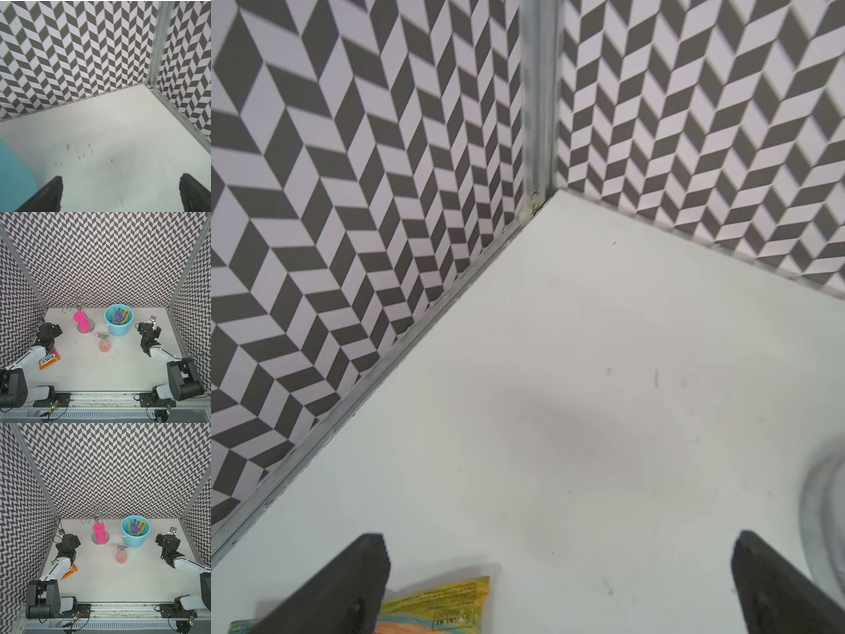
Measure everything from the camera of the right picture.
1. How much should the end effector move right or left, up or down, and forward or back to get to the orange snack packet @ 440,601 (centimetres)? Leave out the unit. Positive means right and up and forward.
-5, -15, +6
